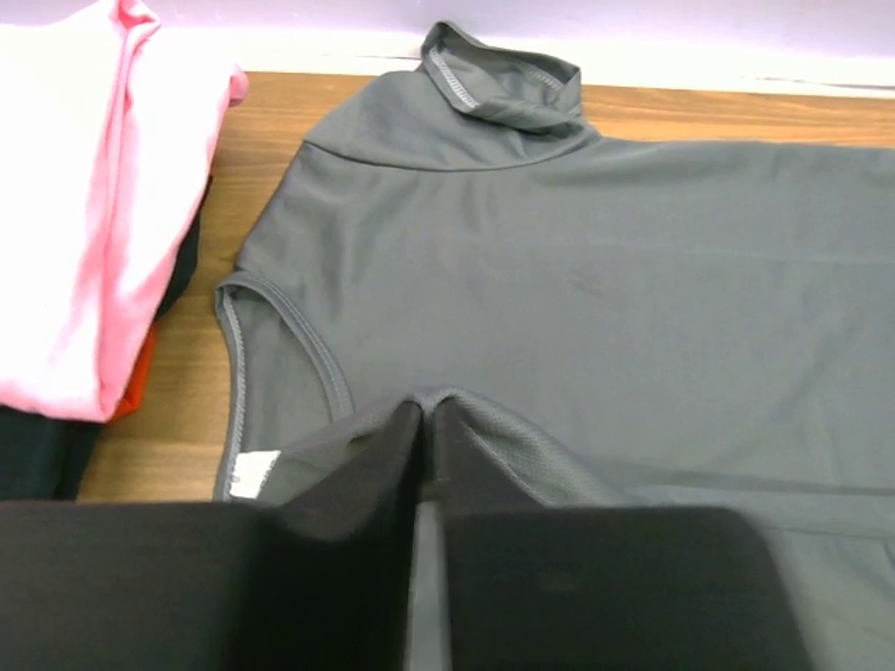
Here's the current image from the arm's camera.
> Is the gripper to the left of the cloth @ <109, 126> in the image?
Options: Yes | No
No
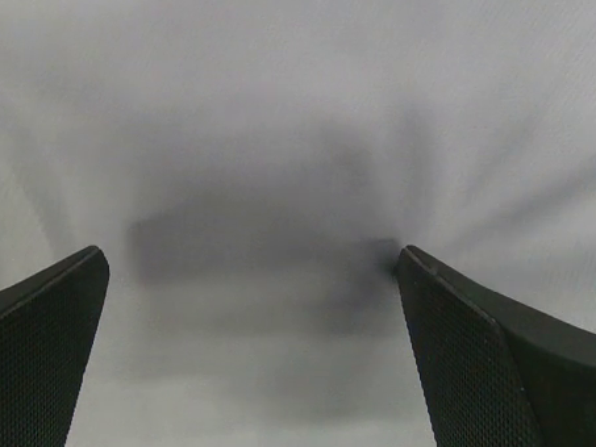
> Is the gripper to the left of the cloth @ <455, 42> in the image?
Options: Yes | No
Yes
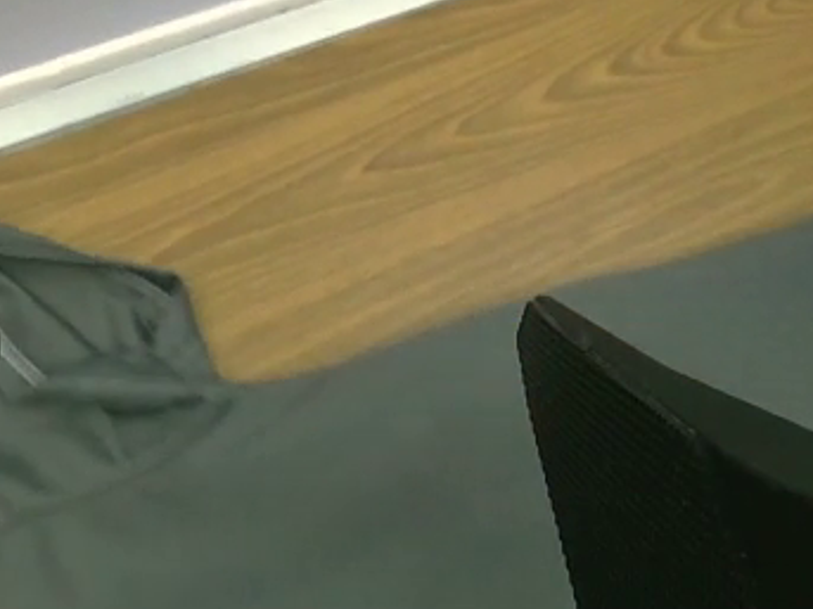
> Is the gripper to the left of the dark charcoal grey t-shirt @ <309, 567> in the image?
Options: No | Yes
Yes
